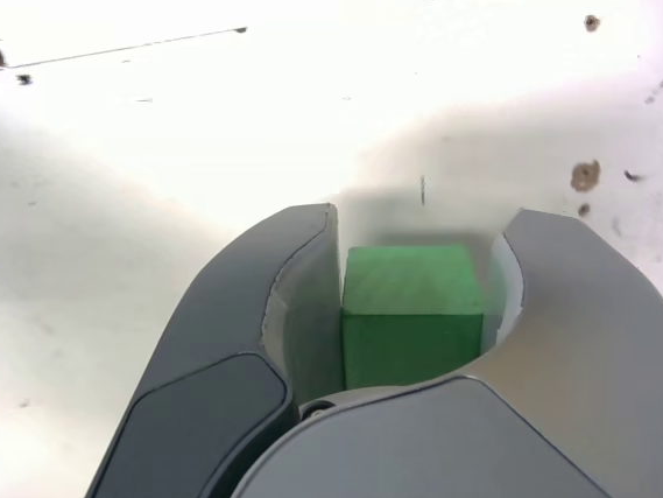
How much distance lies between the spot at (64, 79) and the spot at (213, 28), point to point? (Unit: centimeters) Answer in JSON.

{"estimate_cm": 7.2}

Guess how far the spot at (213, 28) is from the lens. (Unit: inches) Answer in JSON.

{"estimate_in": 6.9}

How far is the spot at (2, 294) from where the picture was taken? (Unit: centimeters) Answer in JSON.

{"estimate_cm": 25.6}

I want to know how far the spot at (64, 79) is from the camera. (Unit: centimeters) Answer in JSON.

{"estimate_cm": 19.3}

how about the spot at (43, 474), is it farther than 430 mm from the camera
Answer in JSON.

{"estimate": false}

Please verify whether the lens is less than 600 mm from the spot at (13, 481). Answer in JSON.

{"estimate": true}

